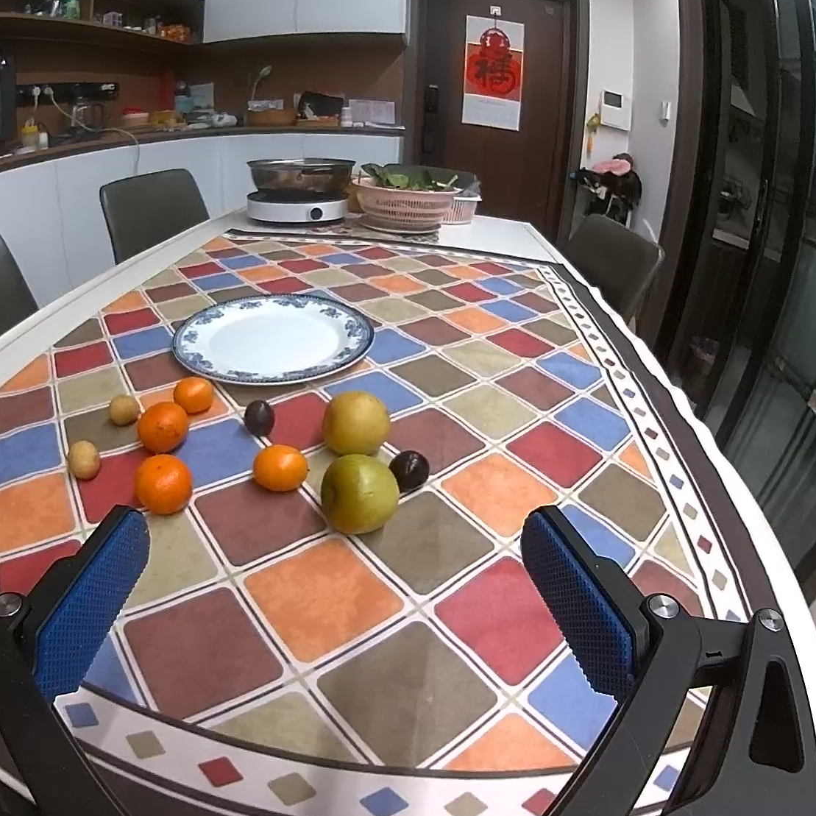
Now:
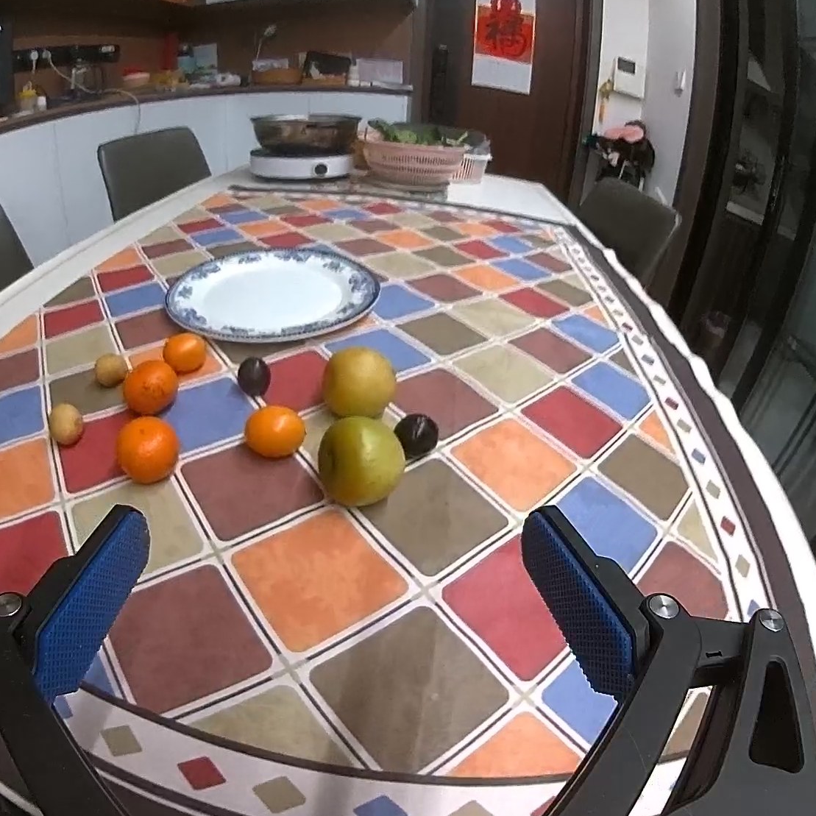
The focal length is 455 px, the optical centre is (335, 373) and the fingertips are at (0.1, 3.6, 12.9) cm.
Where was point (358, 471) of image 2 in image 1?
[357, 503]
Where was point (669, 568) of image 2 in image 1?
[646, 584]
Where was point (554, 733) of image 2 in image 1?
[540, 732]
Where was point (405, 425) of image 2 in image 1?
[398, 462]
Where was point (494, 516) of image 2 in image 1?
[481, 542]
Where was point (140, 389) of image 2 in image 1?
[154, 429]
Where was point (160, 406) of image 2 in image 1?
[173, 445]
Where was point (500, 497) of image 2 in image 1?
[486, 524]
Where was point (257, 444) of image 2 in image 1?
[264, 479]
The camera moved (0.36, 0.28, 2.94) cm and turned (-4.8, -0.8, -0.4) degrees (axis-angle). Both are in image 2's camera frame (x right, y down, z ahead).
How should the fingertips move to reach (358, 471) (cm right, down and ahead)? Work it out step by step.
In image 1: (357, 503)
Lens distortion: small
Corrected for the turn = (357, 503) rotated by (4.8, 0.8, 0.4) degrees = (362, 463)
Disparity in y = 463 − 471 = -8 px, too small to triangulate
Depth by eye ≈ 22.8 cm
Right of the camera = (x − centre x) × depth / focal length = (358 − 335) × 22.8 / 455 = 1.2 cm
Down from the camera = (y − centre y) × depth / focal length = (471 − 373) × 22.8 / 455 = 4.9 cm
From the fingertips = (right, down, depth) − fingertips = (1.2, 4.9, 22.8) − (0.1, 3.6, 12.9) = (1.1, 1.3, 9.9) cm
Would the fingertips close on that exact spot? no
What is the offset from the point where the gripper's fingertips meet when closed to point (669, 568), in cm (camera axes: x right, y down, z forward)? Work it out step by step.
In image 1: (646, 584)
Lens distortion: too large to triangulate
Depth by eye ≈ 20.2 cm
Right of the camera ≈ 20.3 cm
Down from the camera ≈ 11.8 cm
From the fingertips = (right, down, depth) − fingertips = (20.3, 11.8, 20.2) − (0.1, 3.6, 12.9) = (20.2, 8.2, 7.3) cm
Would the fingertips close on that exact spot? no
